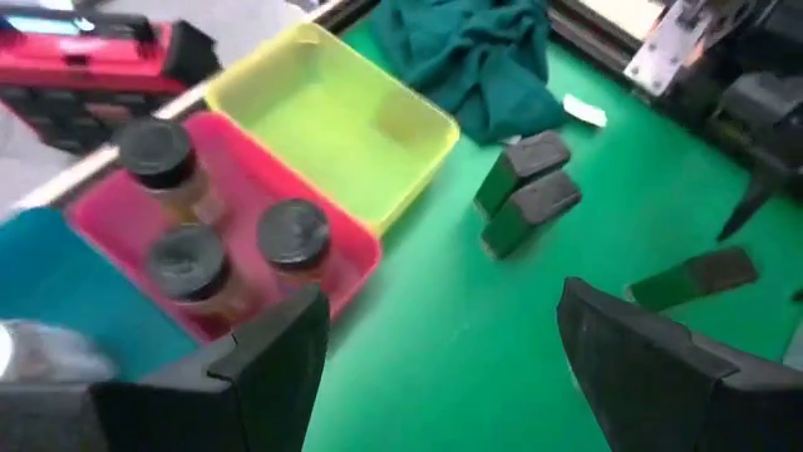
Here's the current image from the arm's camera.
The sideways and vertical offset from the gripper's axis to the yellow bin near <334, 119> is 0.084m left and 0.020m up.
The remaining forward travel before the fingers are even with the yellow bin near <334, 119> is 0.329m.
